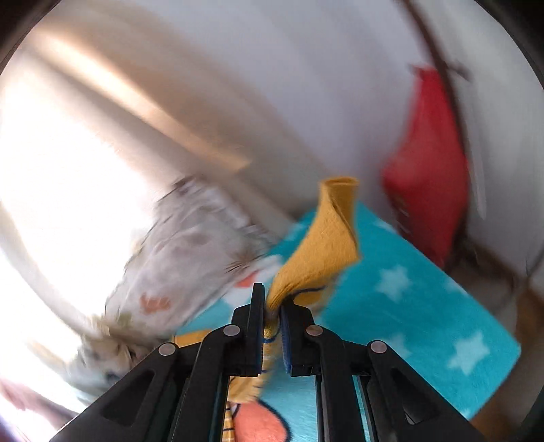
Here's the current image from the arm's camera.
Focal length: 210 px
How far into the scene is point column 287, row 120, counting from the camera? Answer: Roughly 40.5cm from the viewpoint.
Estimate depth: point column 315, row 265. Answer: Depth: 9.3cm.
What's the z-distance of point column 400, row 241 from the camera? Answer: Roughly 29.1cm from the viewpoint.
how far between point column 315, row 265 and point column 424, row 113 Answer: Around 53.0cm.
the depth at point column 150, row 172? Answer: Maybe 38.5cm.
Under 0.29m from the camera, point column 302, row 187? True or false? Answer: False
